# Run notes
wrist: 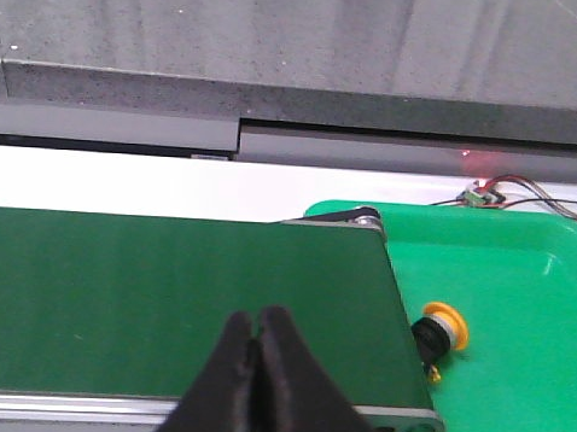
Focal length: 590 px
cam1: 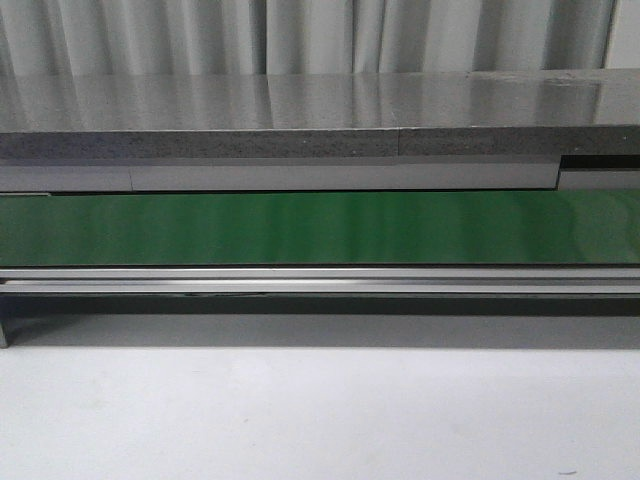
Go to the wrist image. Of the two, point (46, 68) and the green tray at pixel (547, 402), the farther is point (46, 68).
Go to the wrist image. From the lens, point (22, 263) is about 37.3 cm away.
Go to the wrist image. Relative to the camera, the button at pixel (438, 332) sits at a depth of 42.5 cm.
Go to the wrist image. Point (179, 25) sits 62.4 cm from the camera.
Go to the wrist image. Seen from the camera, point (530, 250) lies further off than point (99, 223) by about 14.4 cm.
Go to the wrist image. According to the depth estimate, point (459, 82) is 60.4 cm from the camera.
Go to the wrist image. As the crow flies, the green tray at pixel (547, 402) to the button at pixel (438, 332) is 8.7 cm.
